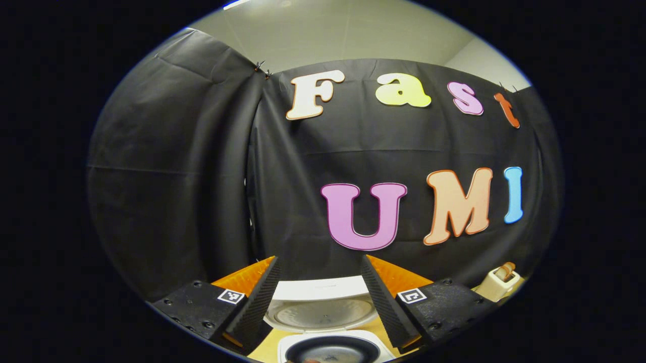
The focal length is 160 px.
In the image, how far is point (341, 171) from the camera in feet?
1.890

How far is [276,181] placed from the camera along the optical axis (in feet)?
2.060

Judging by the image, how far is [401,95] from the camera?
0.502 metres

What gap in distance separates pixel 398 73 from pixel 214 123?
0.795m

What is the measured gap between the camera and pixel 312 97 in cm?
64.6

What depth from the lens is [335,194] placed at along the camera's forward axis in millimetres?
570

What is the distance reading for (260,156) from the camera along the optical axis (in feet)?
2.017

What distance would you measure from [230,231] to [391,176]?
602 millimetres

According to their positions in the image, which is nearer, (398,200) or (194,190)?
(194,190)

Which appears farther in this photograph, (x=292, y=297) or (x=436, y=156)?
(x=436, y=156)

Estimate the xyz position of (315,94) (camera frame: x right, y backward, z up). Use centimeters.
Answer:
(-3.2, -64.1, 46.8)

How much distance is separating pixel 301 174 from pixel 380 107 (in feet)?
1.426

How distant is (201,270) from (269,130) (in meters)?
0.678

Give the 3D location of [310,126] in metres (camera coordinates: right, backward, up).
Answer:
(-0.049, -0.631, 0.269)

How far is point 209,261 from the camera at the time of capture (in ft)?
1.194

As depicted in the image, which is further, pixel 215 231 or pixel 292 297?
pixel 215 231

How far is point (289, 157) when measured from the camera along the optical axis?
2.106 feet

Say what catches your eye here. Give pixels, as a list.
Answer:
- toaster (499, 283)
- rice cooker (333, 348)
